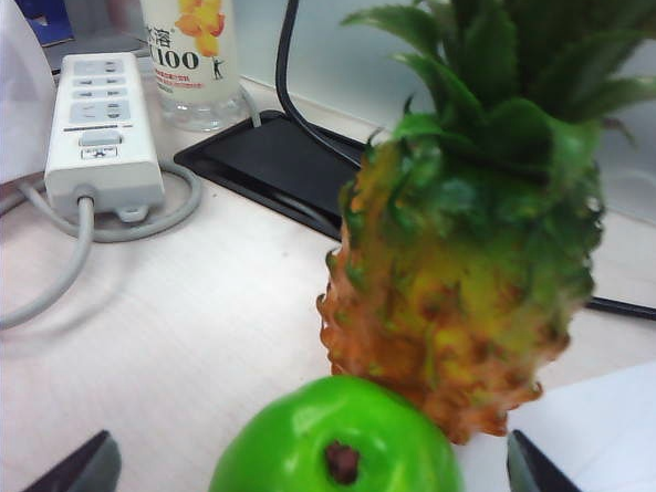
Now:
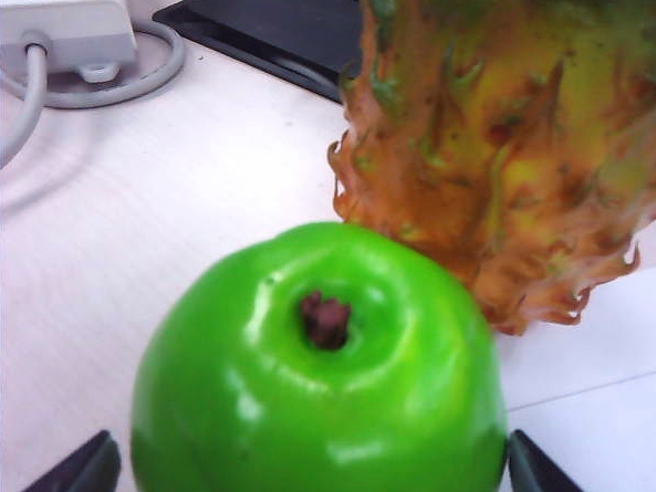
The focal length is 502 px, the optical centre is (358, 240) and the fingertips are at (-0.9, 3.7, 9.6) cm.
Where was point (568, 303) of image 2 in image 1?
[494, 421]
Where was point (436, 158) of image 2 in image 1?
[390, 324]
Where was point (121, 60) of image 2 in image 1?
[151, 203]
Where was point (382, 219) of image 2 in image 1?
[356, 357]
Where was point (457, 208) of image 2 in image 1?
[406, 356]
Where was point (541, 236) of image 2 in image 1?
[465, 377]
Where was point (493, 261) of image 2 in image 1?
[434, 393]
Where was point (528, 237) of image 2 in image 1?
[456, 378]
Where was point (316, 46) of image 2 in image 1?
[308, 187]
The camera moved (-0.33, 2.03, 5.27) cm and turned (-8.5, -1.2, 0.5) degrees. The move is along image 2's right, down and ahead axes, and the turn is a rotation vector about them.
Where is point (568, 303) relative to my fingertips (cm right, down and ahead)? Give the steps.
Match in image 1: (494, 421)
Lens distortion: small
Corrected for the turn = (494, 421) rotated by (8.5, 1.2, -0.5) degrees = (501, 340)
Parallax in x = 501 - 568 = -67 px
Pixels from centre = 501 - 358 = 143 px
Depth = (focal length * move right - pixels from centre * move ahead) / parallax = (502 * (-0.33) - 143 * 5.27) / (-67) = (-165.66 - 753.61) / (-67) = -919.27 / (-67) = 13.7 cm
Right of the camera = (x - centre x) * depth / focal length = (568 - 358) * 13.7 / 502 = 5.7 cm
Down from the camera = (y - centre y) * depth / focal length = (303 - 240) * 13.7 / 502 = 1.7 cm
Offset = (right, down, depth) - fingertips = (5.7, 1.7, 13.7) - (-0.9, 3.7, 9.6) = (6.6, -2.0, 4.1) cm
Would the fingertips close on that exact spot? no
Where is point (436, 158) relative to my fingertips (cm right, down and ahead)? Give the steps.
Match in image 1: (390, 324)
Lens distortion: small
Corrected for the turn = (390, 324) rotated by (8.5, 1.2, -0.5) degrees = (400, 249)
Parallax in y = 249 - 158 = 91 px
Pixels from centre = 249 - 240 = 9 px
Depth = (focal length * move down - pixels from centre * move ahead) / parallax = (502 * 2.03 - 9 * 5.27) / 91 = (1019.06 - 47.43) / 91 = 971.63 / 91 = 10.7 cm
Right of the camera = (x - centre x) * depth / focal length = (436 - 358) * 10.7 / 502 = 1.7 cm
Down from the camera = (y - centre y) * depth / focal length = (158 - 240) * 10.7 / 502 = -1.7 cm
Offset = (right, down, depth) - fingertips = (1.7, -1.7, 10.7) - (-0.9, 3.7, 9.6) = (2.6, -5.4, 1.1) cm
Would the fingertips close on that exact spot? no
